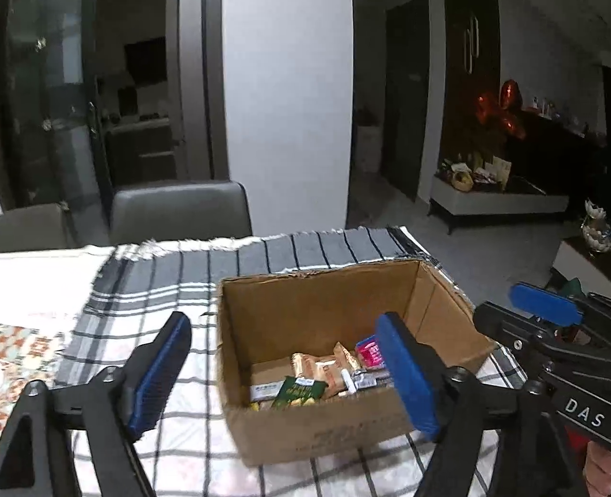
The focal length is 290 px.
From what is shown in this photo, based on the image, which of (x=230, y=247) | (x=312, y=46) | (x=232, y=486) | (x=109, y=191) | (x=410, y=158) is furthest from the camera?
(x=410, y=158)

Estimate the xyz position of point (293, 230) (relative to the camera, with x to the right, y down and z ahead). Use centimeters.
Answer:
(-6.4, -9.4, 155.1)

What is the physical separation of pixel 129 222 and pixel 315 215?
1.022 metres

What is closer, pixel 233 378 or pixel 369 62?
pixel 233 378

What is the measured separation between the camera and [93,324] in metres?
0.394

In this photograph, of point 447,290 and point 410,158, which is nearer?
point 447,290

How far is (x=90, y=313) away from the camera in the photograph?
41.4 centimetres

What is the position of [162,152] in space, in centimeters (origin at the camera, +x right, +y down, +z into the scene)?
(-162.7, -109.1, 293.7)

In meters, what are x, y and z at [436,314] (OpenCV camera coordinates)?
(0.149, 0.075, 0.302)

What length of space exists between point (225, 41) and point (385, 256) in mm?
1114

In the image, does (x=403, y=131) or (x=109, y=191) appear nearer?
(x=109, y=191)

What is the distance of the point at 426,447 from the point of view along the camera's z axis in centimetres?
26.1

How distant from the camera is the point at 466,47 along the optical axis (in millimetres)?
1734

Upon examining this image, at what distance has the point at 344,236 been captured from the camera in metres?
0.680

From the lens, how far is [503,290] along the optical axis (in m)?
1.609

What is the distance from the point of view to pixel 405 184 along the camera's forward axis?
2954mm

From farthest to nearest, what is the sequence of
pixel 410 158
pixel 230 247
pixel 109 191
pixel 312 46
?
pixel 410 158 > pixel 109 191 > pixel 312 46 > pixel 230 247

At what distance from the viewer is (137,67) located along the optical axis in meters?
2.530

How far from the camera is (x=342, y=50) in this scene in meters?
1.108

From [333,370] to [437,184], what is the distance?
2.370m

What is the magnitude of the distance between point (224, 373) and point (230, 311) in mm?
106

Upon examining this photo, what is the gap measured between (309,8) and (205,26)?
468mm

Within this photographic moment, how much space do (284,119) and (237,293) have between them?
1143 millimetres
